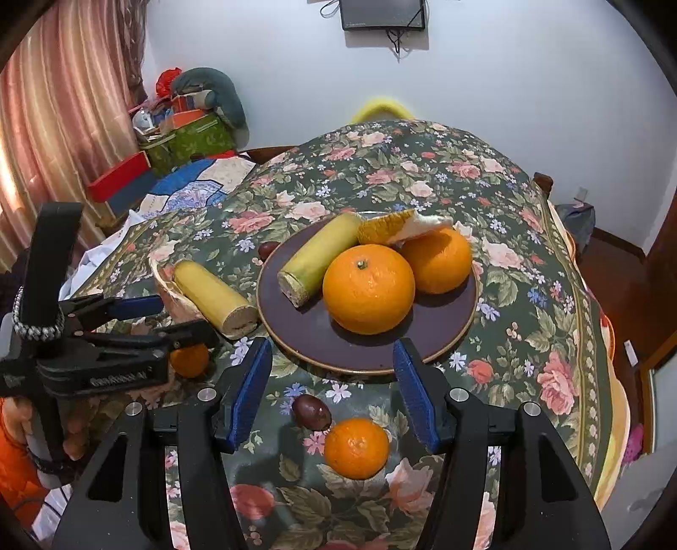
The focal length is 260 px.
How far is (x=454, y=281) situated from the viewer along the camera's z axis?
185 mm

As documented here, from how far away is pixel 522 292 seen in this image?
0.211 m

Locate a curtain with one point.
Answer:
[54, 126]

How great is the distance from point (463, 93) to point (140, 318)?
1.475m

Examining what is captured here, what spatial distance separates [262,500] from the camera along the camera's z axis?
112 mm

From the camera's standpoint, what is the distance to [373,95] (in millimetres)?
1112

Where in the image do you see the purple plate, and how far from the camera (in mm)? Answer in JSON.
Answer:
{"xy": [444, 321], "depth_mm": 185}

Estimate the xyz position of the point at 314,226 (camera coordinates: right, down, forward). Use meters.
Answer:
(-0.018, -0.061, 0.289)

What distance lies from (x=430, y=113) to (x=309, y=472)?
57.61 inches

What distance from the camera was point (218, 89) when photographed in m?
1.151

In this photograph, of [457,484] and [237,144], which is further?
[237,144]

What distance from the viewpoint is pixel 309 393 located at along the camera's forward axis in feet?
0.551

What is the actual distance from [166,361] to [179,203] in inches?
33.66

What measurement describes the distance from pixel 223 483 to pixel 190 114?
172.0 cm

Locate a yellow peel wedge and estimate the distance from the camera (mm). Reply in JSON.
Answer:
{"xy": [397, 229], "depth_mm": 172}

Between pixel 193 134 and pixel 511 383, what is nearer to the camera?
pixel 511 383

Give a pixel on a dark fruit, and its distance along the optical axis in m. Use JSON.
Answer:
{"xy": [312, 412], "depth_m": 0.148}

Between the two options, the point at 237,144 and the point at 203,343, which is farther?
the point at 237,144

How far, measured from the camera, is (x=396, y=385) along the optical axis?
0.165 meters

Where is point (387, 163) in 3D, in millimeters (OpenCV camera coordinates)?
(102, -210, 432)

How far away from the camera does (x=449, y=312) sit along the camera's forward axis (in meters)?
0.190
